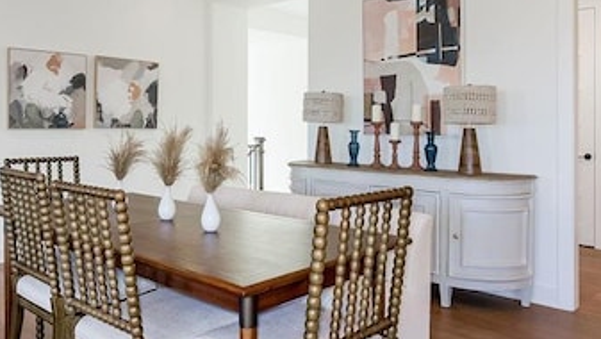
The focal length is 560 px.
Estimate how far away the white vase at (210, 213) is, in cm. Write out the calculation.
Endpoints: (210, 193), (210, 233)
Real span ≈ 16.9 cm
Span in pixels = 233 − 193 = 40 px
Depth = focal length × real span / span in pixels = 560 × 16.9 / 40 = 236.6 cm
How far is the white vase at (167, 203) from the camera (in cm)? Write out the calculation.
Endpoints: (167, 185), (167, 221)
Real span ≈ 17.1 cm
Span in pixels = 221 − 185 = 36 px
Depth = focal length × real span / span in pixels = 560 × 17.1 / 36 = 266.0 cm
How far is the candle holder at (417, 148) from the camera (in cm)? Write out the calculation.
Endpoints: (416, 121), (416, 170)
Real span ≈ 35.5 cm
Span in pixels = 170 − 121 = 49 px
Depth = focal length × real span / span in pixels = 560 × 35.5 / 49 = 405.7 cm
